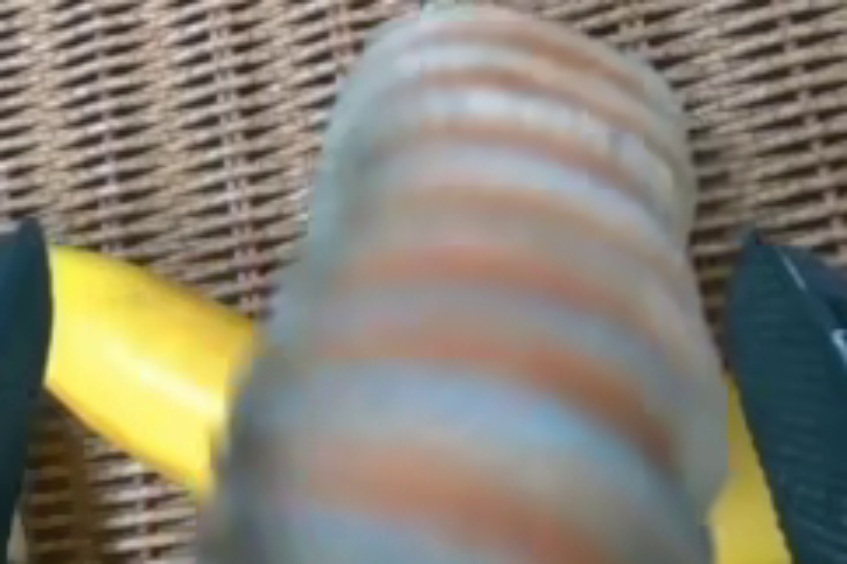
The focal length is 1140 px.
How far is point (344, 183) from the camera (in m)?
0.184
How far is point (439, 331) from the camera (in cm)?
15.1
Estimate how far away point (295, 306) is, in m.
0.171
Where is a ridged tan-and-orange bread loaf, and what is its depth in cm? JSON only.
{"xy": [467, 387], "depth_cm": 14.5}
